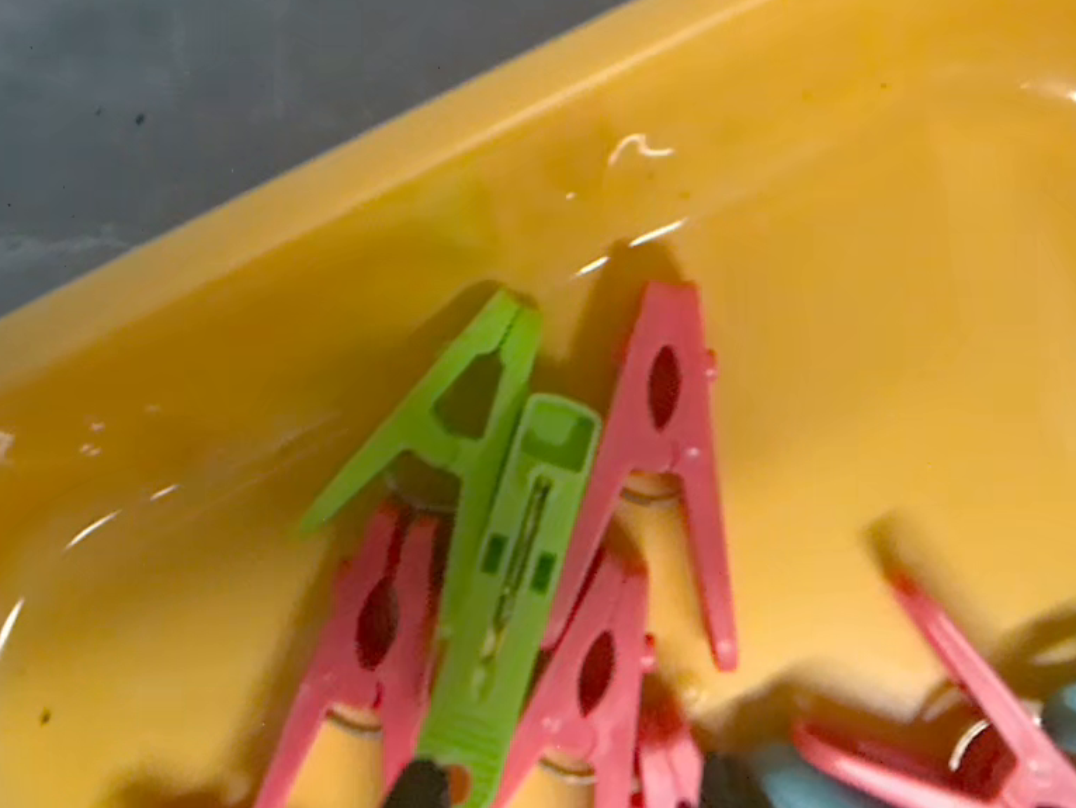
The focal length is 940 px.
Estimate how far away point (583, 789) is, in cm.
15.1
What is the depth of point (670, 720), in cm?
14.7
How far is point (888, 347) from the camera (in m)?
0.16
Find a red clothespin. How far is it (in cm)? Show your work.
Pixel: (367, 669)
Edge pixels: (300, 682), (417, 727)
Span in the image = sqrt((417 - 300)^2 + (727 - 682)^2) = 125 px
True span: about 1.9 cm
Depth = focal length * true span / span in the image = 940 * 1.9 / 125 = 14.3 cm
